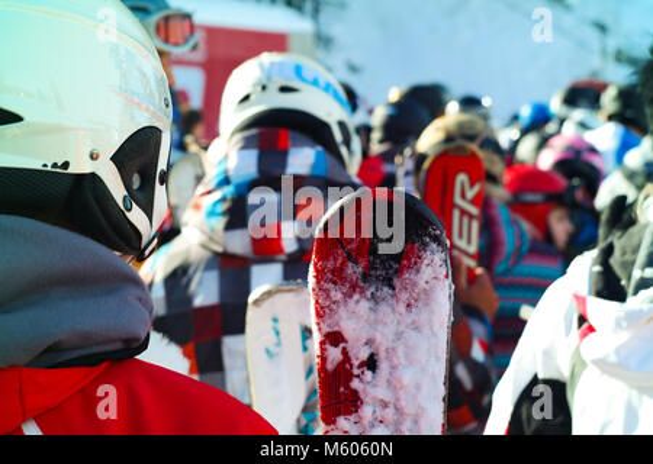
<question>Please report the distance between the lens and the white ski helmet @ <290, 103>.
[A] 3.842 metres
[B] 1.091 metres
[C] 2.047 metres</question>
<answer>[C]</answer>
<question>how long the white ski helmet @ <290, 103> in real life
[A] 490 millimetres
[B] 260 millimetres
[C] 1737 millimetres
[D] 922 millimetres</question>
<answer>[B]</answer>
